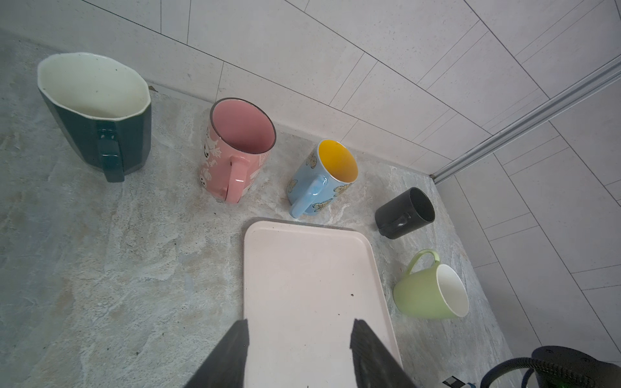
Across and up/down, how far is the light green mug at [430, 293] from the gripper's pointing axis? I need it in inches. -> right by 8.9 / down by 7.9
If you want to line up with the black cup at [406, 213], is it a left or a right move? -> right
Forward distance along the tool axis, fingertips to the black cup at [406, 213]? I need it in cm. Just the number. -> 33.4
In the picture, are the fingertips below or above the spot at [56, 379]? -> above
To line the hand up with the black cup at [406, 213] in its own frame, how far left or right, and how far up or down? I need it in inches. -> right by 9.0 / down by 5.0
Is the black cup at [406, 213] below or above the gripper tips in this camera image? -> above
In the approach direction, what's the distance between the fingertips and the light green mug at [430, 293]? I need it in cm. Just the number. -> 20.4
